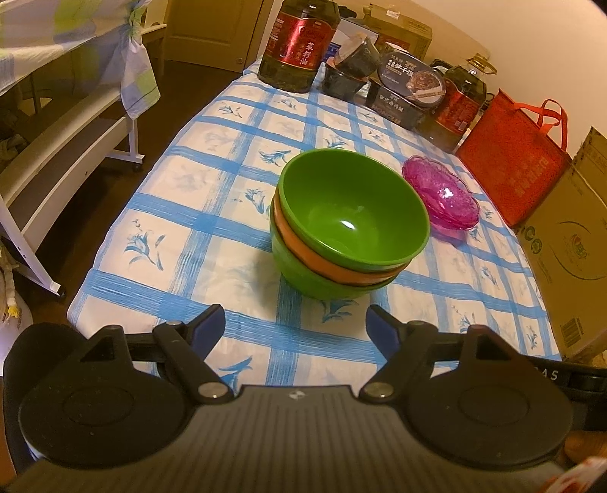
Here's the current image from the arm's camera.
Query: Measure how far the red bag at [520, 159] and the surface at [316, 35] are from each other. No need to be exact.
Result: about 63 centimetres
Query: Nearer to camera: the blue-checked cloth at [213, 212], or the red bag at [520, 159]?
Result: the blue-checked cloth
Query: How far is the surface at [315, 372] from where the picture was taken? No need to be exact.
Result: about 25 centimetres
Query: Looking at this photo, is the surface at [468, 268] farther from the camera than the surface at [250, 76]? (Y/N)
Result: N
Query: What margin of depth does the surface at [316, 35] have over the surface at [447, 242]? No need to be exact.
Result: about 10 centimetres
